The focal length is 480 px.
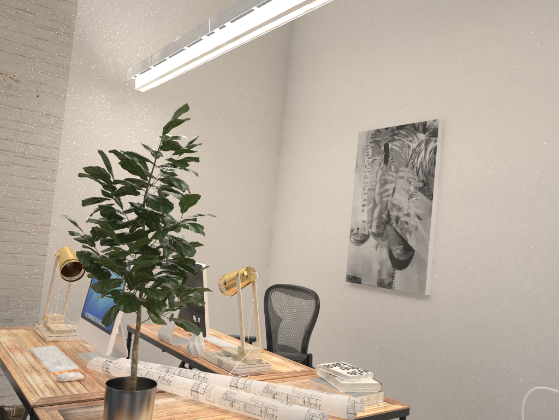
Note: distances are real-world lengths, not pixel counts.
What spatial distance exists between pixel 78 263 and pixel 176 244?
1487mm

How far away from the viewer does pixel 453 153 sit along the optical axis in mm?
3202

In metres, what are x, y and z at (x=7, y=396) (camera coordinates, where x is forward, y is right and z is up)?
(3.31, -1.86, -1.22)

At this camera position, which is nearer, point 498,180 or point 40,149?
point 498,180

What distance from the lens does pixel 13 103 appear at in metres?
3.31

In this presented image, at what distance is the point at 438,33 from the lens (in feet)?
11.2

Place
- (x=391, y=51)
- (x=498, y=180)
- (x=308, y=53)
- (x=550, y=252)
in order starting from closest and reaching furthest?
(x=550, y=252)
(x=498, y=180)
(x=391, y=51)
(x=308, y=53)

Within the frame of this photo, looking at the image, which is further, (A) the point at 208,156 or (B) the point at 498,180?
(A) the point at 208,156

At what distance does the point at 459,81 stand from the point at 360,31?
1.15 metres

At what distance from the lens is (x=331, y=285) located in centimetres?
396

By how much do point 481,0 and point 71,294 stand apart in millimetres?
3490

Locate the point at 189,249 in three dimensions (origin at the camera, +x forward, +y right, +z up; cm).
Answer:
(152, -28, -10)

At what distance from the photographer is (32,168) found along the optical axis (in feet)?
11.1

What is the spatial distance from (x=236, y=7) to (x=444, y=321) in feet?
7.38

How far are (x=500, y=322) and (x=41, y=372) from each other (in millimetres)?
2432

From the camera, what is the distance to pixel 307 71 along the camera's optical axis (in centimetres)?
452

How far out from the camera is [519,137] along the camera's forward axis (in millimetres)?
2863

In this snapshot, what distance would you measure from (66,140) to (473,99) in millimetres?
2841

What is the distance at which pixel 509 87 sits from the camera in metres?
2.95

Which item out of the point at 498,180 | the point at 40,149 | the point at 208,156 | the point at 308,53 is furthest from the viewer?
the point at 308,53

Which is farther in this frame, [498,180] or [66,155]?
[66,155]

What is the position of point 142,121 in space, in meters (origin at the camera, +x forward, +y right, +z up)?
(3.87, -1.09, 0.77)

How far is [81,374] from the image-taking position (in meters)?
2.01
